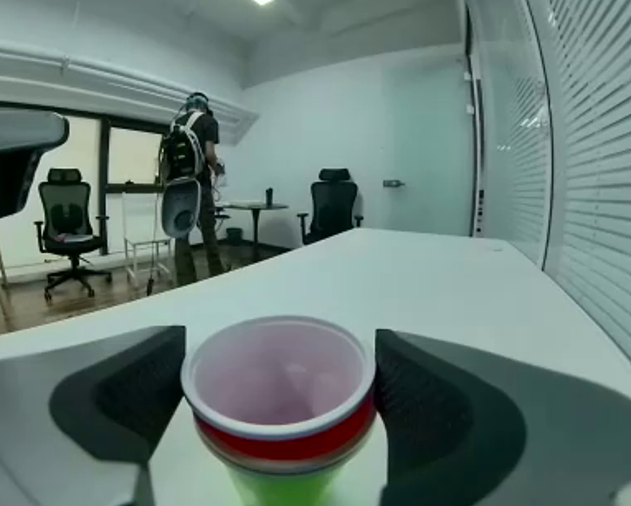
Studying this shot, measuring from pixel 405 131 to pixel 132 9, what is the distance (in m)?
3.612

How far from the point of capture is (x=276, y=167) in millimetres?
3412

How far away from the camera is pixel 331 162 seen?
2995 millimetres

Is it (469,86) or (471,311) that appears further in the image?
(469,86)

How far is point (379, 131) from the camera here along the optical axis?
263.4 cm

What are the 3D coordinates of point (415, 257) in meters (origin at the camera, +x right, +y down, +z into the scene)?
(0.275, 0.016, 0.685)

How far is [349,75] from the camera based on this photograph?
263.9 cm

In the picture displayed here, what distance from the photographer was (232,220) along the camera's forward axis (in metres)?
4.078

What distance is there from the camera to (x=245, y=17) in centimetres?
253.3

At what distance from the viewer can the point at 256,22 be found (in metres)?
2.674

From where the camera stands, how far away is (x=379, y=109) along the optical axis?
8.463 feet

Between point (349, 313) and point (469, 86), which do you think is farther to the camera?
point (469, 86)

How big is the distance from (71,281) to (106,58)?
2.513m

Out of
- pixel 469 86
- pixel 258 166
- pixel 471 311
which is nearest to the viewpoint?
pixel 471 311

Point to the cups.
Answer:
(283, 394)

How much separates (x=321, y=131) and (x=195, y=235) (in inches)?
94.09

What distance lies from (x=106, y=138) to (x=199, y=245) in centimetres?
202.3

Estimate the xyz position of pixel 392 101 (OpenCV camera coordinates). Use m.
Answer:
(0.915, -1.656, 2.483)
